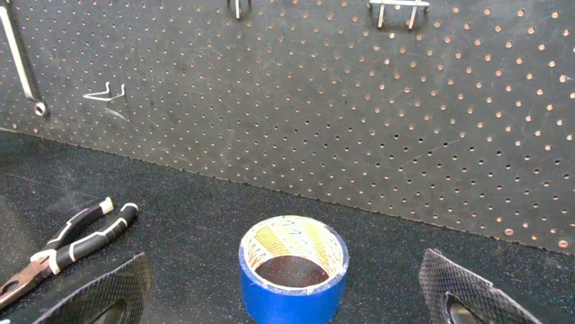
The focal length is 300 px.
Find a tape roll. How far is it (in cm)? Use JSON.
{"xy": [284, 237], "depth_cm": 29.1}
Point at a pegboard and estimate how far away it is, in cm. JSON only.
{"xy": [396, 121], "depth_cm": 32.3}
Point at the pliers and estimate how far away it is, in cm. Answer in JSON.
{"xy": [63, 251], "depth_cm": 28.1}
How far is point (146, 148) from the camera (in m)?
0.45
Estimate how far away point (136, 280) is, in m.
0.09
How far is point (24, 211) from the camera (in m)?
0.35
